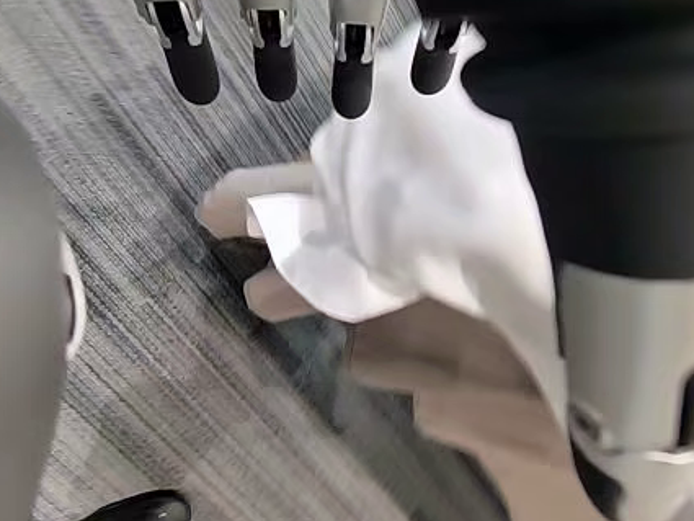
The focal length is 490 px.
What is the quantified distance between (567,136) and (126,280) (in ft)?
2.029

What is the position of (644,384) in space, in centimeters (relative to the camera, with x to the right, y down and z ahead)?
(5.4, 2.2, 9.3)

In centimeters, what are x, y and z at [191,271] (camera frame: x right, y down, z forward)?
(-20.3, 1.4, 63.7)

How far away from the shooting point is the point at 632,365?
0.298ft

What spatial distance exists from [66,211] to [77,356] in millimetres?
174

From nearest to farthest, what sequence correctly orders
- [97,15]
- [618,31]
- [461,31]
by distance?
1. [618,31]
2. [461,31]
3. [97,15]

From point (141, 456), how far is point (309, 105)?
518mm

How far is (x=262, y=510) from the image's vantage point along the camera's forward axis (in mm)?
689

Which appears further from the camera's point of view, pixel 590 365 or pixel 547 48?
pixel 590 365

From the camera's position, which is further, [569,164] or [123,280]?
[123,280]

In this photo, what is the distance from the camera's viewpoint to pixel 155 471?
62.5 cm

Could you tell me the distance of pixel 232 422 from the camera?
26.26 inches

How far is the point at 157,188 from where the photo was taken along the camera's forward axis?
617 millimetres

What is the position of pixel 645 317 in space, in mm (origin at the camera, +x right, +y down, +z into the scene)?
(49, 9, 83)

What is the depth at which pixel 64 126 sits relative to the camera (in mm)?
568

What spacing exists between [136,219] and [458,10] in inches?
23.91

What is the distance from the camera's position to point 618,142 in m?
0.066

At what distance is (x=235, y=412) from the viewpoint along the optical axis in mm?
668

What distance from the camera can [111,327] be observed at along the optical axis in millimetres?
599

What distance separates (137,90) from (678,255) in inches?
25.48

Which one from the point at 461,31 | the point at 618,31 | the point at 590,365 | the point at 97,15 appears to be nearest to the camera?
the point at 618,31

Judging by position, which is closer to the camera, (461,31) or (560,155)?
(560,155)

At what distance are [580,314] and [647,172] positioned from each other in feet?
0.105
